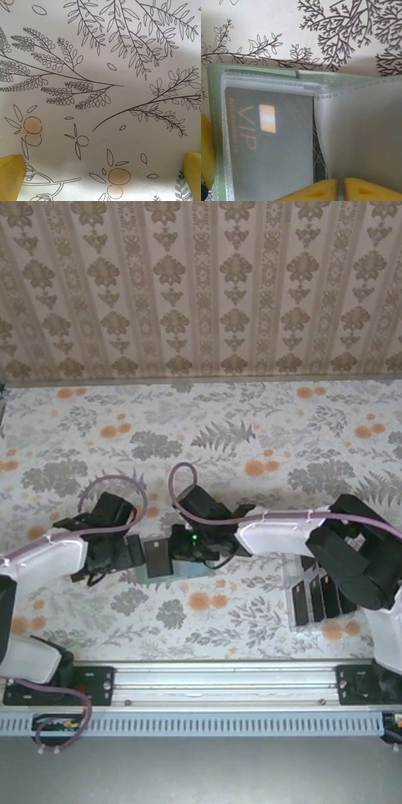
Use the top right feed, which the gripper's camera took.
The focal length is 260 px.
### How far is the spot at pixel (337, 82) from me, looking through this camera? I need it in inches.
Depth: 3.6 in.

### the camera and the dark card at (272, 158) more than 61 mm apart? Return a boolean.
True

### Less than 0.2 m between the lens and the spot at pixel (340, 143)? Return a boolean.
True

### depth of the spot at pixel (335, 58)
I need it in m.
I'd estimate 0.091 m.

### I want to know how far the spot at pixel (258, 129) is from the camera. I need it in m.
Roughly 0.120 m from the viewpoint.

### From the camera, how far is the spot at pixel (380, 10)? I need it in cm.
I'd estimate 7.7 cm.

